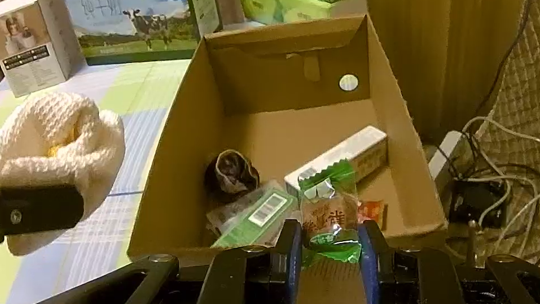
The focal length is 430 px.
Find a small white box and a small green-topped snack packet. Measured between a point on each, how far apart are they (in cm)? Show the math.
Small white box: pixel (366, 147), depth ≈ 45.7 cm
Small green-topped snack packet: pixel (329, 201), depth ≈ 14.9 cm
Offset across the image ≈ 4.1 cm
Depth offset = 45.7 − 14.9 = 30.8 cm
Distance = √(offset across the image² + depth offset²) = √(4.1² + 30.8²) = 31.1 cm
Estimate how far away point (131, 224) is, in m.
0.46
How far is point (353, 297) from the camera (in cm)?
30.0
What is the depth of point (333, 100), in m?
0.59
